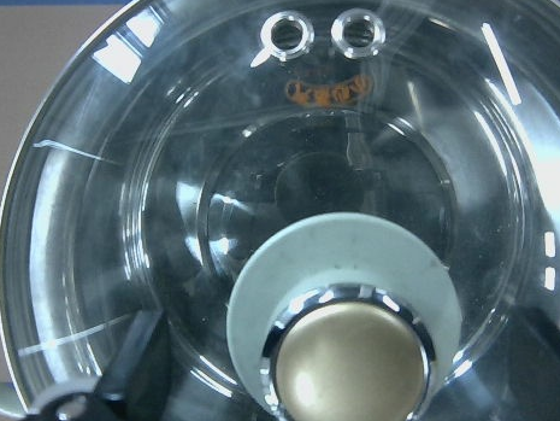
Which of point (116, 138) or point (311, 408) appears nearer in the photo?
point (311, 408)

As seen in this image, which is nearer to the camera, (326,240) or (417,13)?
(326,240)

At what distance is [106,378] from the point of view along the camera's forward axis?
114 millimetres

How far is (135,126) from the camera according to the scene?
0.648 ft

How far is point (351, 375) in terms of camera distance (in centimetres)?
13.9

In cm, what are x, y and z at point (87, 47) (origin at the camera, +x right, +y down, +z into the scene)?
(-6.3, -5.3, 18.3)

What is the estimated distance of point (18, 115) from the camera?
1.064ft

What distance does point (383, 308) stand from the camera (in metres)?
0.137

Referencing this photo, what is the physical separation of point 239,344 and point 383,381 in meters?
0.044

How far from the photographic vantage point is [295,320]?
13.9 centimetres

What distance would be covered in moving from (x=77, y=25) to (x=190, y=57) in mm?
155

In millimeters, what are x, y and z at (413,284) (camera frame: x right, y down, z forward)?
(35, 19, 149)

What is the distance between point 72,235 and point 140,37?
2.86 inches

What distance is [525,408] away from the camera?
0.438 feet

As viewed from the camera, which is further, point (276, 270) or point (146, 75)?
point (146, 75)

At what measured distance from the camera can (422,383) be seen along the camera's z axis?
0.139 meters

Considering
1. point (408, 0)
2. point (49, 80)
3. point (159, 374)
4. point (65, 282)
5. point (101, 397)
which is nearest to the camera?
point (101, 397)

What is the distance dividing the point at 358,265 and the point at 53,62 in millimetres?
246

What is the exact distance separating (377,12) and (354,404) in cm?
12.2

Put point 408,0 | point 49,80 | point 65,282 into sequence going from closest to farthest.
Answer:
point 408,0, point 65,282, point 49,80

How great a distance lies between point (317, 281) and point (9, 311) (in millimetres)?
116

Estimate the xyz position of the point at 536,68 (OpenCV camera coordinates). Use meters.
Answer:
(0.083, -0.046, 0.179)

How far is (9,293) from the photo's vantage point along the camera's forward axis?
19.6 centimetres
